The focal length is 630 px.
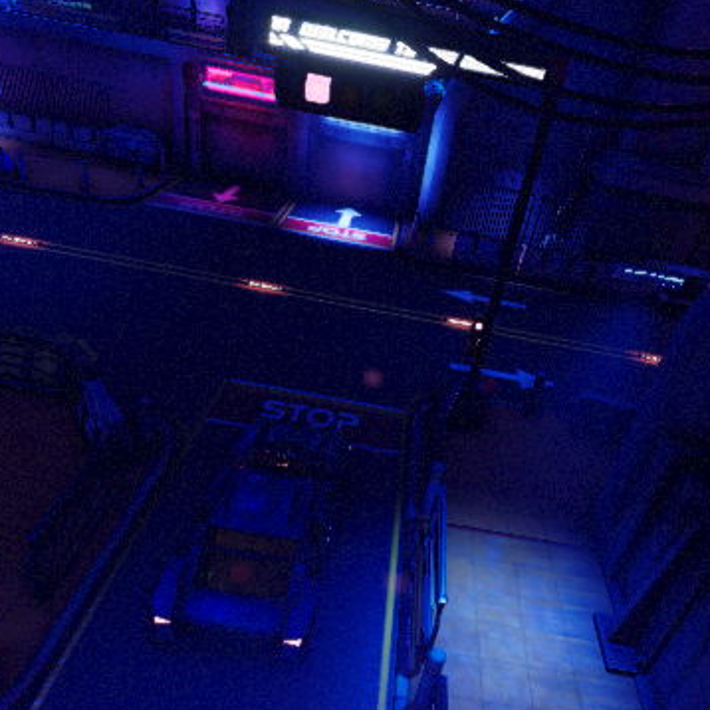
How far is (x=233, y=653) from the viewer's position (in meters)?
8.31

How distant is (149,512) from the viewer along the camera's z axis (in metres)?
10.6

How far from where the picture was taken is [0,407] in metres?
12.5

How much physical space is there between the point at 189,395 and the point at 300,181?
18.1 meters

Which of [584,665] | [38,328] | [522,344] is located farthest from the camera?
[522,344]

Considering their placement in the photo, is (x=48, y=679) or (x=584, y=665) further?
(x=584, y=665)

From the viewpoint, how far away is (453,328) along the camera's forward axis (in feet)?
64.5

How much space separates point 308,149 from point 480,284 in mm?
11099

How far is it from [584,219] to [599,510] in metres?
17.3

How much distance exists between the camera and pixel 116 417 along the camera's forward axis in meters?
11.2

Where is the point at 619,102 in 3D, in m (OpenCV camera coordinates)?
(3.71, -3.42, 9.43)

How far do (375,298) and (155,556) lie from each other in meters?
12.7

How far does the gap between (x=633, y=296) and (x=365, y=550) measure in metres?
18.3

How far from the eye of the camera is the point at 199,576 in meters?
7.77

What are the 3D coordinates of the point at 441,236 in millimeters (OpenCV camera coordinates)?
(3650, -4661, 27516)

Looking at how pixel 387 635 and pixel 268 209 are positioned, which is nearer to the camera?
pixel 387 635

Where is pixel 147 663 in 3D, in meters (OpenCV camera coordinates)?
(-2.77, 4.13, 8.02)

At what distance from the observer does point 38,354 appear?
14.8 meters

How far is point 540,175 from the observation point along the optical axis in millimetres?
27245

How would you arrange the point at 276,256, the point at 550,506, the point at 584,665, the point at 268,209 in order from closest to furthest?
the point at 584,665, the point at 550,506, the point at 276,256, the point at 268,209

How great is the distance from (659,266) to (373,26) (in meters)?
7.26

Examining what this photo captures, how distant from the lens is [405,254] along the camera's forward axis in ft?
82.5

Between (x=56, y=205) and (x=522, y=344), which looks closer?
(x=522, y=344)
